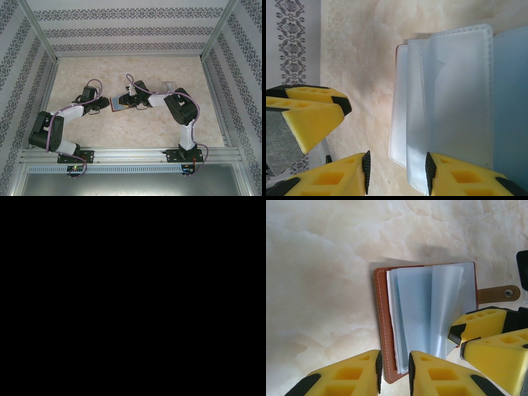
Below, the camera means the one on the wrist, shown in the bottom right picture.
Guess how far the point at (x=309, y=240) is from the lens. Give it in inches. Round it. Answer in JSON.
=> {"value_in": 4}
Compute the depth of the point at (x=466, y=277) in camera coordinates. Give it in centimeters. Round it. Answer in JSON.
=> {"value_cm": 20}
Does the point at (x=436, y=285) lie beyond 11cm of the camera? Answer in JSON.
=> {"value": true}
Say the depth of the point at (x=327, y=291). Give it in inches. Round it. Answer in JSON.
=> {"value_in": 4}
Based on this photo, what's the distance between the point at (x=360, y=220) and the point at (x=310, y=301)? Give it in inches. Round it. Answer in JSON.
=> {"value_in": 3}
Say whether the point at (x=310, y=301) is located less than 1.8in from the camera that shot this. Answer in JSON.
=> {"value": false}
